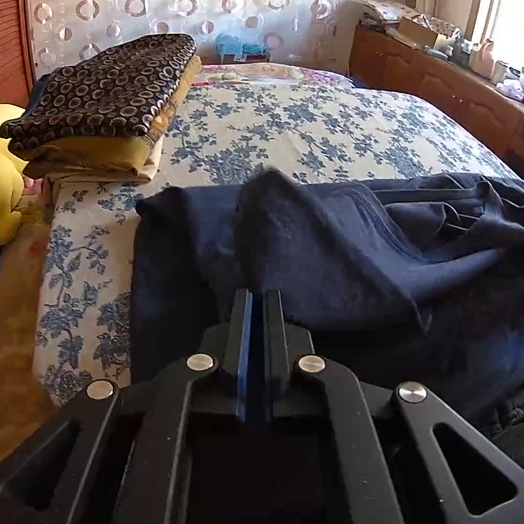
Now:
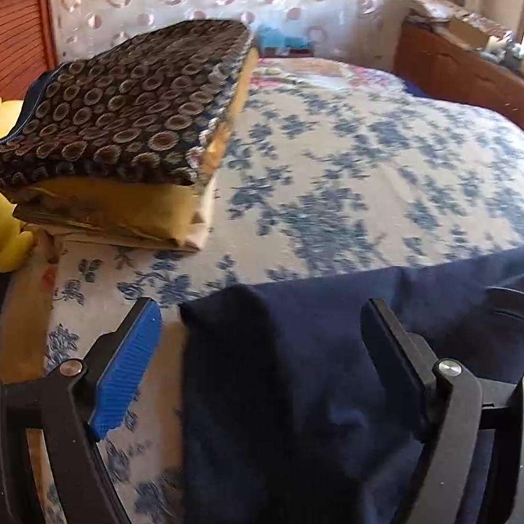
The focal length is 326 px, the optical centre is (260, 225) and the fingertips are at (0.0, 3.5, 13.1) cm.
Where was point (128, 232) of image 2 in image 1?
[106, 167]
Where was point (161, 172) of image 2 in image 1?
[127, 129]
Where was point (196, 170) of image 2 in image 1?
[147, 127]
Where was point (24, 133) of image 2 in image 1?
[33, 115]
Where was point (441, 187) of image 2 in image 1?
[334, 145]
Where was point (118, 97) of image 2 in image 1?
[99, 90]
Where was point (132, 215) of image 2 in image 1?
[109, 158]
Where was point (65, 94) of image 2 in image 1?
[61, 89]
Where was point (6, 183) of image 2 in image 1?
[23, 146]
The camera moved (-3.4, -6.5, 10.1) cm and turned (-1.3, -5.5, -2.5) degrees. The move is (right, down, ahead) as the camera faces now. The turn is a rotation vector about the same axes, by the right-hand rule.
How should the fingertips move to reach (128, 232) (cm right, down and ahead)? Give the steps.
In image 1: (106, 167)
Lens distortion: too large to triangulate
Depth ≈ 17.8 cm
Right of the camera ≈ -7.6 cm
Down from the camera ≈ 0.4 cm
Offset = (right, down, depth) − fingertips = (-7.6, 0.4, 17.8) − (0.0, 3.5, 13.1) = (-7.6, -3.1, 4.7) cm
Is that point where the fingertips would close? no
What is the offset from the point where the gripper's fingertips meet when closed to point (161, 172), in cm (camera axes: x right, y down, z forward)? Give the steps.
In image 1: (127, 129)
Lens distortion: too large to triangulate
Depth ≈ 15.6 cm
Right of the camera ≈ -4.9 cm
Down from the camera ≈ -2.7 cm
Offset = (right, down, depth) − fingertips = (-4.9, -2.7, 15.6) − (0.0, 3.5, 13.1) = (-4.9, -6.2, 2.5) cm
Is that point where the fingertips would close? no
